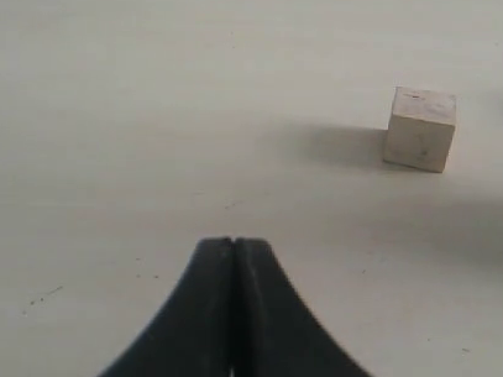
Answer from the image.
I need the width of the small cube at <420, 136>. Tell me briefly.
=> The real-world width of the small cube at <420, 136> is close to 4.0 centimeters.
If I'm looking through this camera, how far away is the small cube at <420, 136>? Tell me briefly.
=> The camera sees the small cube at <420, 136> at a depth of 39.8 centimeters.
